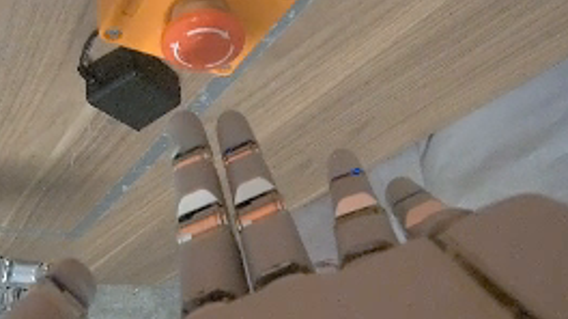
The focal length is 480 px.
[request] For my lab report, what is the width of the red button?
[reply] Approx. 39 millimeters.
